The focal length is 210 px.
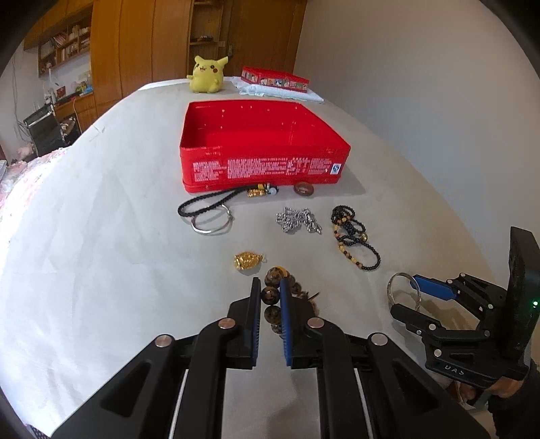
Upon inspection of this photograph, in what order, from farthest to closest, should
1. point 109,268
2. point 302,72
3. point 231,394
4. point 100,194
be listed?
point 302,72 → point 100,194 → point 109,268 → point 231,394

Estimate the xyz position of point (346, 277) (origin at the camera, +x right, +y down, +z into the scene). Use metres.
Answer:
(0.082, 0.052, 0.209)

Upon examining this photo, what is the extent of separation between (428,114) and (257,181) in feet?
3.69

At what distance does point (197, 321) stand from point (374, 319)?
171 millimetres

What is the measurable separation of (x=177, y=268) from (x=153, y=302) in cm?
4.3

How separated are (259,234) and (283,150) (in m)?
0.11

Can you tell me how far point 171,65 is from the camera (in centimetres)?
137.9

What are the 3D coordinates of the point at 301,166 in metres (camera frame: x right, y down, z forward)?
(0.045, -0.090, 0.281)

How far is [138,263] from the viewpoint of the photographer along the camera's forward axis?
0.18m

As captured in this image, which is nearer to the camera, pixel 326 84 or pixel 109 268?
pixel 109 268

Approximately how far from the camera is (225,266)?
0.655 feet

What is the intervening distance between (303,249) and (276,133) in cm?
31.0

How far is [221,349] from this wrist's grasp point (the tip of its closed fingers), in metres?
0.07

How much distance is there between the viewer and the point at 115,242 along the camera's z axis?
0.19 meters

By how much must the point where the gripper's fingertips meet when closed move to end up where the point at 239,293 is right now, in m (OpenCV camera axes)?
(-0.028, 0.024, 0.053)

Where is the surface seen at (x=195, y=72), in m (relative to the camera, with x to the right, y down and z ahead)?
(-0.269, -0.569, 0.554)

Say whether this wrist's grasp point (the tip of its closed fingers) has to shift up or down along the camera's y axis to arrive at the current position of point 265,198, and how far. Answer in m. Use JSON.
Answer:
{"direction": "up", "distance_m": 0.076}

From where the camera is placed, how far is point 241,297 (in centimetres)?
18.1

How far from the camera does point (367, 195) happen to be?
318 mm

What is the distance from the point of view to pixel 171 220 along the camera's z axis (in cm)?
22.6

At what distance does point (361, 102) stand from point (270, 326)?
1629mm

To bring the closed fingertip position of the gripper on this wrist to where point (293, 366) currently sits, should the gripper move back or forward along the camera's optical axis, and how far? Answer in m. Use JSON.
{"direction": "back", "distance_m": 0.066}

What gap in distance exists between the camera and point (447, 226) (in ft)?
1.03

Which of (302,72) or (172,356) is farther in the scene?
(302,72)

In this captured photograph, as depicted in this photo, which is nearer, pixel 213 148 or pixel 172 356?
pixel 172 356

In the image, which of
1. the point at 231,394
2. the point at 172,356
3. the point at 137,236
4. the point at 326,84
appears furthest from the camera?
the point at 326,84

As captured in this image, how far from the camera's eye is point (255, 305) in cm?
9.2
